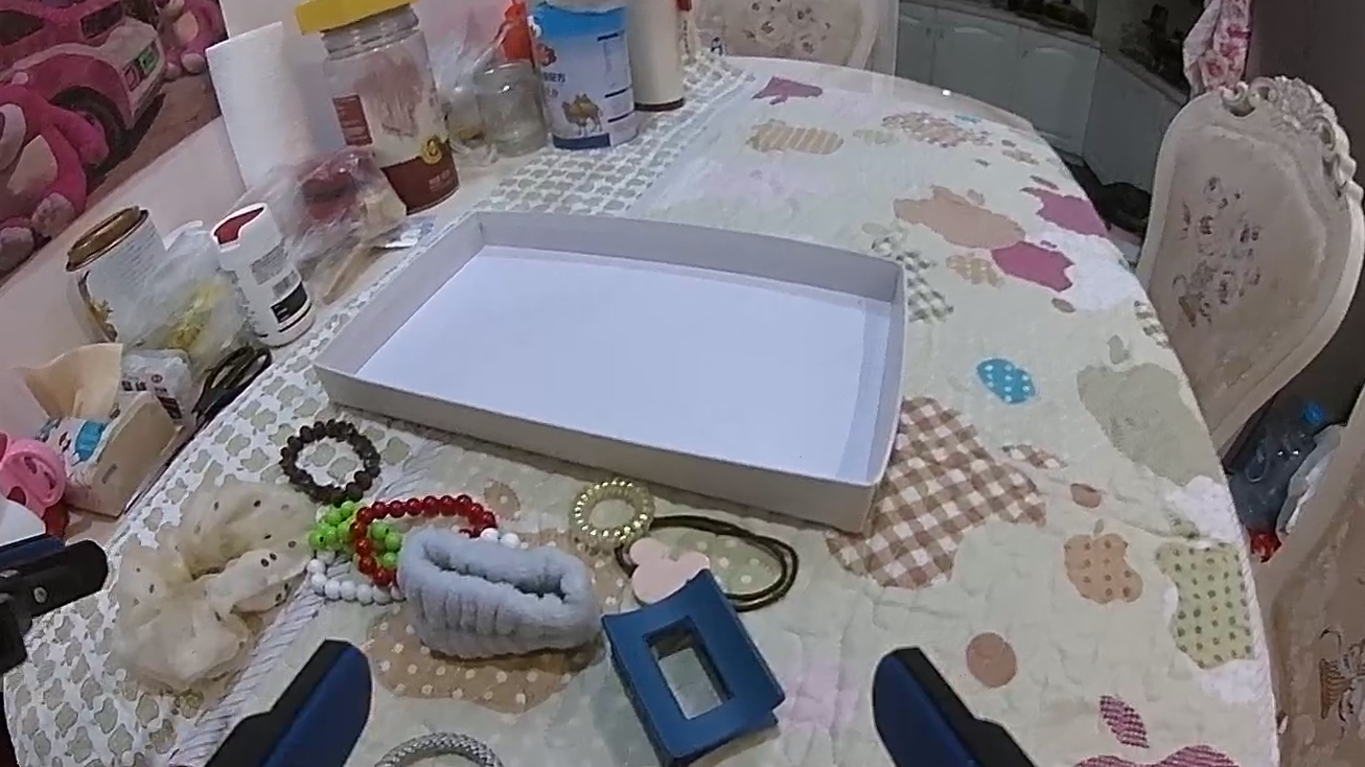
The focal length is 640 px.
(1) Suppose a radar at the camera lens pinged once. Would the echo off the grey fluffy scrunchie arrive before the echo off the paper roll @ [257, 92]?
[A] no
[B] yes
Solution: B
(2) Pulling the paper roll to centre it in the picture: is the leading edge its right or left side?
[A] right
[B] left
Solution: A
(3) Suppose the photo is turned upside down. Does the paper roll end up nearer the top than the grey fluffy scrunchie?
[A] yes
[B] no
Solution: B
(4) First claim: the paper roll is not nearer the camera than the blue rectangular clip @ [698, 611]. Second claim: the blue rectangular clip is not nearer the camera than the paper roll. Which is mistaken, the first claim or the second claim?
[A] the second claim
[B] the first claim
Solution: A
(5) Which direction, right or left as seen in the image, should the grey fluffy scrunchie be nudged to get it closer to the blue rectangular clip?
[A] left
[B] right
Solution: B
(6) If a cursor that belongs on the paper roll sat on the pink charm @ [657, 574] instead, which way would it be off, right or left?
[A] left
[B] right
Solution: B
